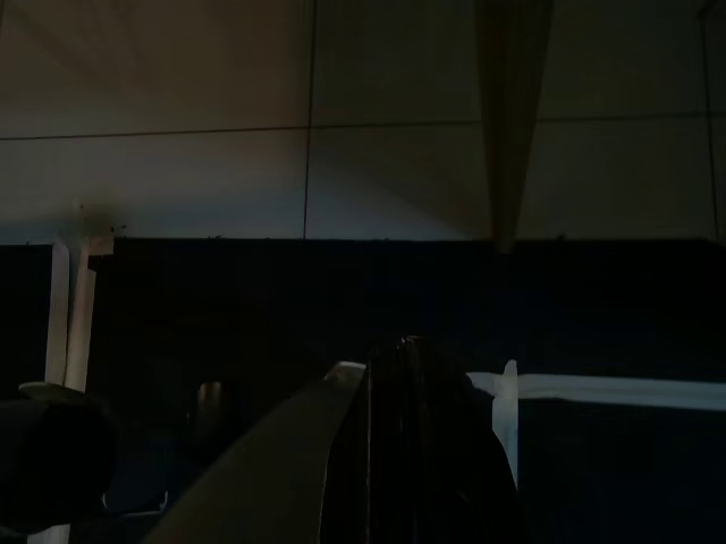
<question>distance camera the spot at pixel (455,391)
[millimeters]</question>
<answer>85 millimeters.</answer>
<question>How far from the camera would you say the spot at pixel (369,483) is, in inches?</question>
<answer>Approximately 3 inches.</answer>
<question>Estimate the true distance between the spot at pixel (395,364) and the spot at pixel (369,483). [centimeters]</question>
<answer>Close to 3 centimeters.</answer>
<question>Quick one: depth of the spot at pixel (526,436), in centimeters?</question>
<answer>Approximately 41 centimeters.</answer>
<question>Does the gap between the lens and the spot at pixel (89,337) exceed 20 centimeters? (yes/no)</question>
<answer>yes</answer>
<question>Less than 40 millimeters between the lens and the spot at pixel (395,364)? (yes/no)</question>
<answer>no</answer>
